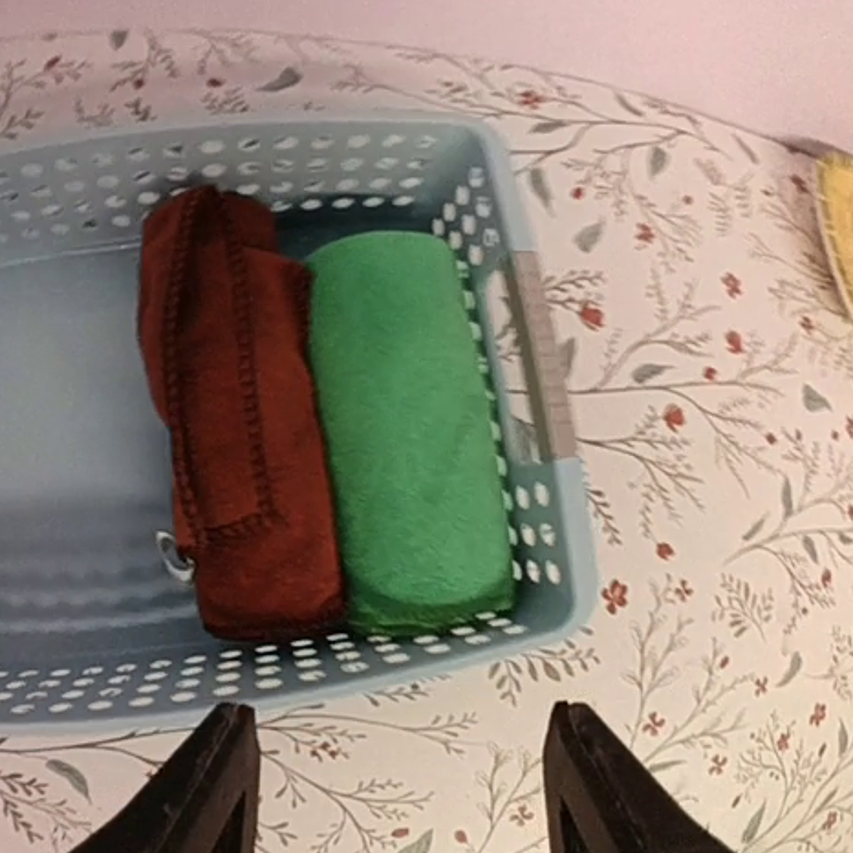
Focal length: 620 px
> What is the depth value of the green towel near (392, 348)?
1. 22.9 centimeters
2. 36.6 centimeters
1. 22.9 centimeters
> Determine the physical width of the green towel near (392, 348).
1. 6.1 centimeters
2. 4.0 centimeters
1. 6.1 centimeters
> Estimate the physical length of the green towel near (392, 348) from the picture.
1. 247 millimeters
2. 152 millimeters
2. 152 millimeters
